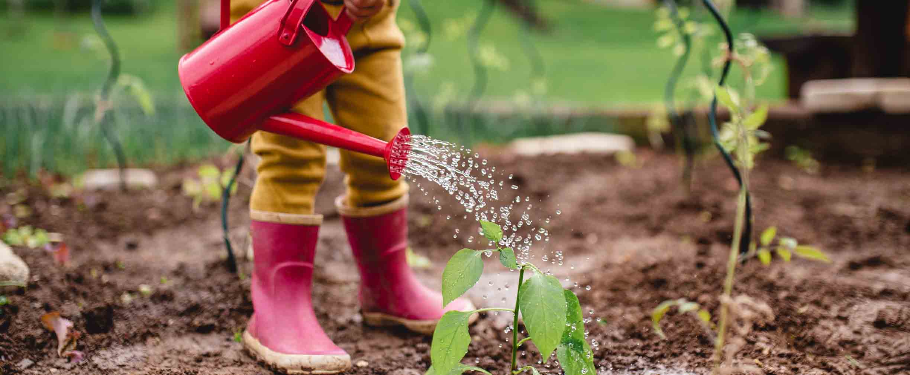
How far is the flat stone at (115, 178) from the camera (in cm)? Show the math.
Edges: (74, 180), (157, 178)
Real span ≈ 31.3 cm
Span in pixels = sqrt((157 - 74)^2 + (180 - 178)^2) = 83 px
Focal length ≈ 670 px
Distance = focal length * real span / span in pixels = 670 * 31.3 / 83 = 252.7 cm
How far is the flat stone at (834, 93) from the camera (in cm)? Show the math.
Edges: (799, 97), (877, 93)
Real span ≈ 32.7 cm
Span in pixels = sqrt((877 - 799)^2 + (97 - 93)^2) = 78 px
Distance = focal length * real span / span in pixels = 670 * 32.7 / 78 = 280.9 cm
